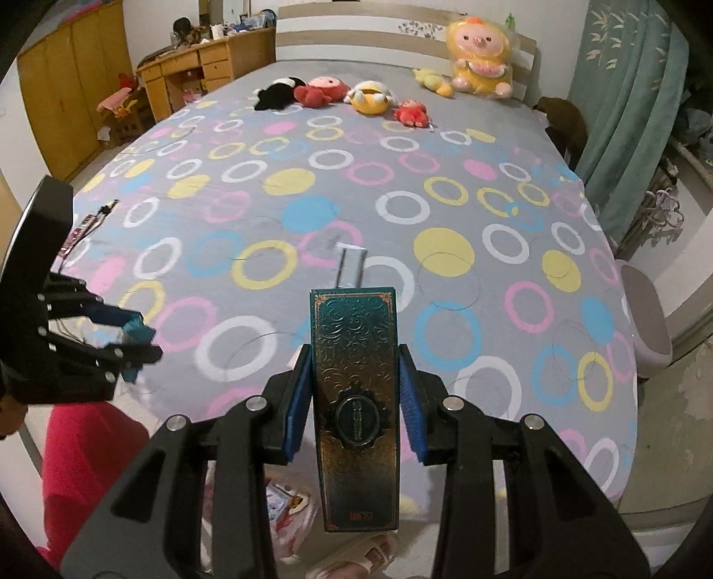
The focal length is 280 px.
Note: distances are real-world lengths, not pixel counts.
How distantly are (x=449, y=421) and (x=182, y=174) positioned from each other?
79.6cm

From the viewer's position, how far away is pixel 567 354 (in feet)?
1.129

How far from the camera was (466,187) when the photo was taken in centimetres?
57.6

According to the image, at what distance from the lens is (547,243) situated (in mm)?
486

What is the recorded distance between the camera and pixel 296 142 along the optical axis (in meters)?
0.669

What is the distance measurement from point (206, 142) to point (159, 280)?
557 mm

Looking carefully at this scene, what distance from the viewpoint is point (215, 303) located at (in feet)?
1.246

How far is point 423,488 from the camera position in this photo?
9.81 inches

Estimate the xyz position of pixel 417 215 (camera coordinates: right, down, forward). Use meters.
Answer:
(0.118, -0.135, 0.507)

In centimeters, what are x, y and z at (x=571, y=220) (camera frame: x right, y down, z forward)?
(56.3, -17.3, 54.1)

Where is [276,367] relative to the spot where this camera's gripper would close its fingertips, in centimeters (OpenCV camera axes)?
(-10.4, 6.8, 20.1)

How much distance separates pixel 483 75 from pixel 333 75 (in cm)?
80.9

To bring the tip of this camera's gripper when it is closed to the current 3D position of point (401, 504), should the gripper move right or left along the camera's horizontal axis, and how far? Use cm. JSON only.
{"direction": "right", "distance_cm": 5.1}

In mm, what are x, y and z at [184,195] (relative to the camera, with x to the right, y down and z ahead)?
(-409, -216, 534)

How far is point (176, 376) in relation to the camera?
309 millimetres

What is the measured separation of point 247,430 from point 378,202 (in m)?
0.512

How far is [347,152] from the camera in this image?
0.641 metres

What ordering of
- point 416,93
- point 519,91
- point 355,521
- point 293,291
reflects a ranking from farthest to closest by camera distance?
1. point 519,91
2. point 416,93
3. point 293,291
4. point 355,521

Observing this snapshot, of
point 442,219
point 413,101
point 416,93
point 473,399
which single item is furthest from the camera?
point 416,93

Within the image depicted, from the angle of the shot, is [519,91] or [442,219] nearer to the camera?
[442,219]

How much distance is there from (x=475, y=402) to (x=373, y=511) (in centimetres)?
27.6

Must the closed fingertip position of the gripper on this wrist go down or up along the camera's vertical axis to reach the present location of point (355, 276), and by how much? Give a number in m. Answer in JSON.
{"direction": "up", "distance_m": 0.051}

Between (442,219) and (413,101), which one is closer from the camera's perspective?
(442,219)

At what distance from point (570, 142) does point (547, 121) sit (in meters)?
0.170

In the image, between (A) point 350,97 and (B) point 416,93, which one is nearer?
(A) point 350,97

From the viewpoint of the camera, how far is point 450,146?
70.0 cm

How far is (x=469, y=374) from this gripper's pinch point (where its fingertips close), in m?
0.268
